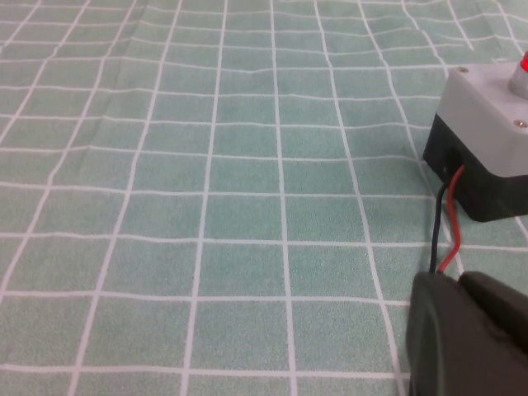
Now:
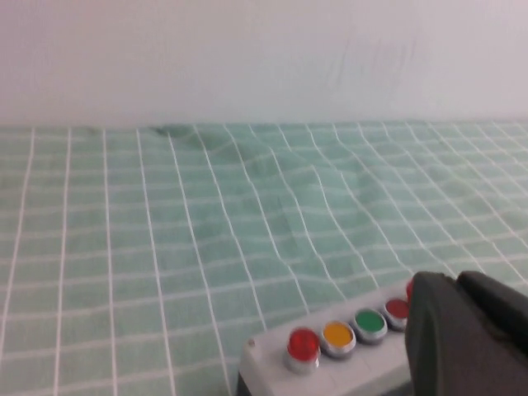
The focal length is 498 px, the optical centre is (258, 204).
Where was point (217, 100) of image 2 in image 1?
out of view
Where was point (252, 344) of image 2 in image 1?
[464, 71]
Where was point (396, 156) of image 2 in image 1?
out of view
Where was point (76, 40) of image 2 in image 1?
out of view
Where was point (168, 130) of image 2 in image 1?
out of view
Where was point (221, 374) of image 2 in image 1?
[405, 135]
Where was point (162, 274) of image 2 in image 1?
[331, 52]
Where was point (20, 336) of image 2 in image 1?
[178, 80]
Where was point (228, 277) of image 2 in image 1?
[412, 62]
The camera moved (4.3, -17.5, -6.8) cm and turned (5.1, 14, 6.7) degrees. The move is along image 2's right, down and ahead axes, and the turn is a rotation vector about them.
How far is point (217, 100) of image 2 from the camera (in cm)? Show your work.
In image 1: out of view, so can't triangulate
Depth by eye ≈ 78.2 cm
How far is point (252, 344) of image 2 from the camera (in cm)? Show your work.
In image 1: (464, 71)
Lens distortion: small
Without the rotation = (464, 71) rotated by (-5.1, -14, -6.7) degrees = (317, 110)
Parallax in y = 110 - 344 = -234 px
Pixels from centre = 110 - 204 = -94 px
Depth = (focal length × move down - pixels from centre × move ahead) / parallax = (498 × (-17.5) - (-94) × (-6.8)) / (-234) = (-8715 - 639.2) / (-234) = -9354.2 / (-234) = 40.0 cm
